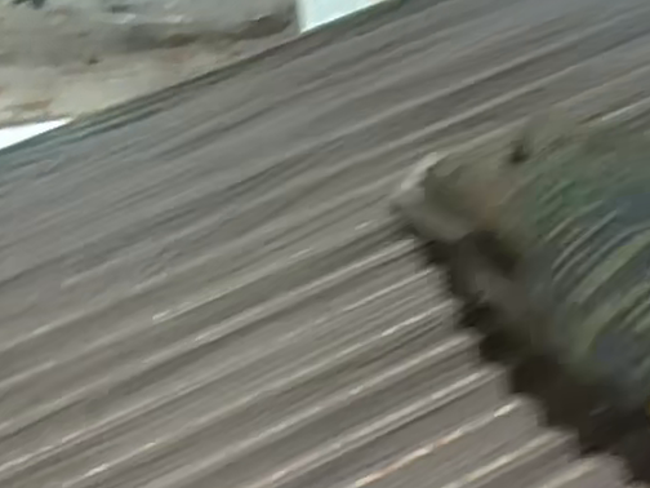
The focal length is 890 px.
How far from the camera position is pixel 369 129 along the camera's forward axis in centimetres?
50.8

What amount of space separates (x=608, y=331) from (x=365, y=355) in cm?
11.4

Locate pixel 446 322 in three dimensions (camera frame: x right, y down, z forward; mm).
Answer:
(57, 39, 435)

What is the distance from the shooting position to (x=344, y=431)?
402 millimetres

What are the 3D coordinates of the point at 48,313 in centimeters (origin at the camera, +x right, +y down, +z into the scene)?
(-13.9, 3.4, 43.0)

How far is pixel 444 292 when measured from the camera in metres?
0.45

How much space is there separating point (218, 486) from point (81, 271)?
0.446ft

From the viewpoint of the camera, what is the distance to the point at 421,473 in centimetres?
39.2

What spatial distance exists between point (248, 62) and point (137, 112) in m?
0.08

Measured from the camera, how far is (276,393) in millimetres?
412

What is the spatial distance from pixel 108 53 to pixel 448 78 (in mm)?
200

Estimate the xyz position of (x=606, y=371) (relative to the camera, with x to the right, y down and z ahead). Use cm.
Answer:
(10.9, 5.1, 35.9)

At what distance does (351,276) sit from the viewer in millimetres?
454

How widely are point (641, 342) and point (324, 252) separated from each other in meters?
0.17

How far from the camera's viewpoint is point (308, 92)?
20.72 inches

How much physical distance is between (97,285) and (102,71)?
162 millimetres

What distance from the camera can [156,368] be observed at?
1.373ft

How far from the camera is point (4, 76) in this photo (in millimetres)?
526
